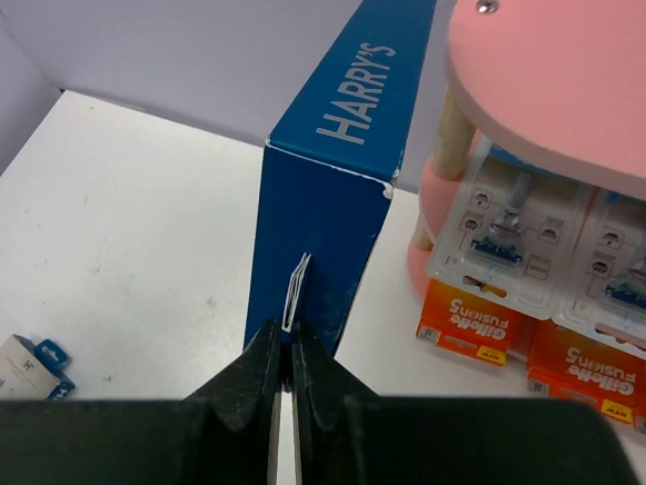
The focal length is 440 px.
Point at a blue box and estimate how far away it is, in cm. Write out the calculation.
Pixel: (333, 155)
Edges: (263, 154), (393, 183)
Size in the image = sqrt((393 - 263)^2 + (183 - 154)^2) = 133 px
Actual size ≈ 3.1 cm
Distance = focal length * actual size / size in the image = 440 * 3.1 / 133 = 10.3 cm
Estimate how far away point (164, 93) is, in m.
0.702
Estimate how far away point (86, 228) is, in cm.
69.4
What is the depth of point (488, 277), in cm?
35.8
